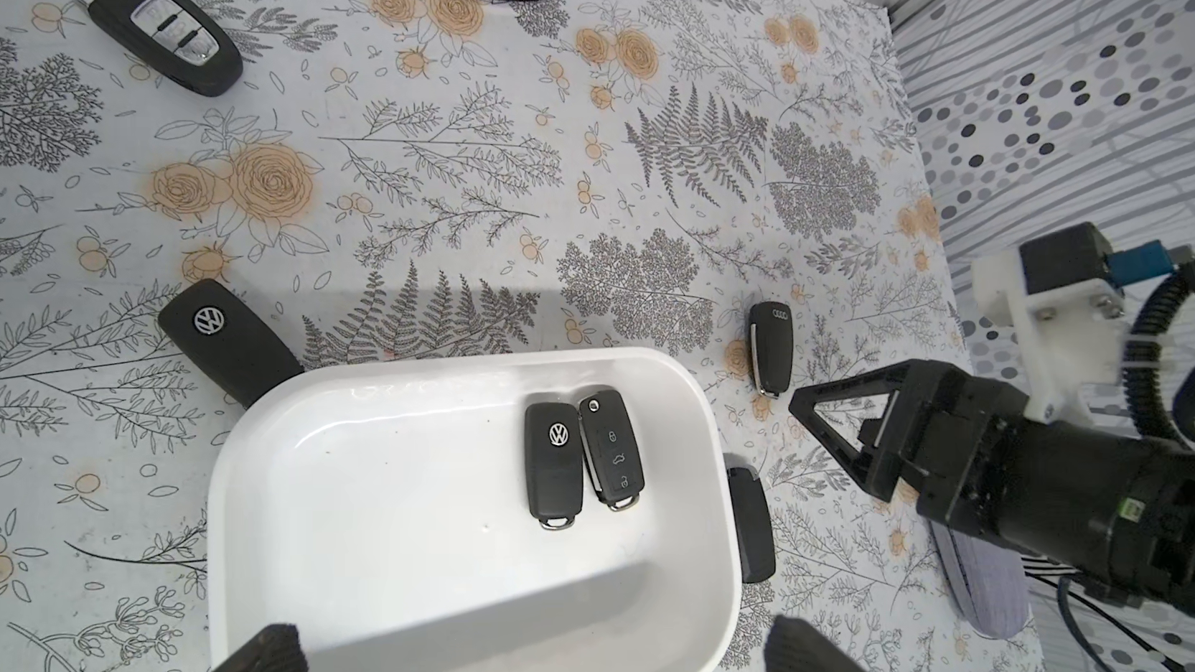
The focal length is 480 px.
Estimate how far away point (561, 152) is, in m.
0.346
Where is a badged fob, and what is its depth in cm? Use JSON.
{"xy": [549, 422], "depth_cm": 28.5}
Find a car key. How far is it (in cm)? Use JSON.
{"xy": [606, 428], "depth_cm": 30.1}
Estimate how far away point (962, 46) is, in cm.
54.4
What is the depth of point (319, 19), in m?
0.293
